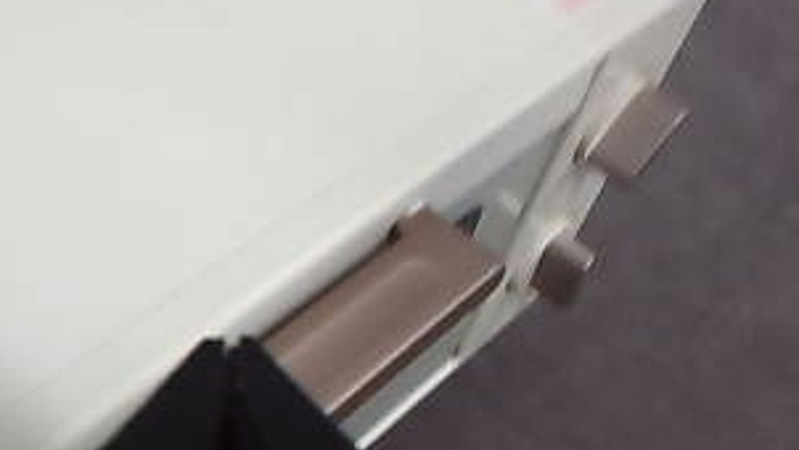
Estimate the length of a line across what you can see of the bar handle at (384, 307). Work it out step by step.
True size ≈ 2.5 cm
Edges: (352, 270), (419, 348)
Size in pixels = √((419 − 352)² + (348 − 270)²) = 103 px
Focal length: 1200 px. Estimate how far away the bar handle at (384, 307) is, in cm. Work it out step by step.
Distance from the camera = focal length × true size ÷ size in pixels = 1200 × 2.5 ÷ 103 = 29.1 cm
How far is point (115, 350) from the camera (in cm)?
25.5
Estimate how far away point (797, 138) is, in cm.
64.6
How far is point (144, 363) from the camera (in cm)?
25.4
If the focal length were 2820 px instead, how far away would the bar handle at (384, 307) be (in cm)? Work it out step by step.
Distance from the camera = focal length × true size ÷ size in pixels = 2820 × 2.5 ÷ 103 = 68.4 cm
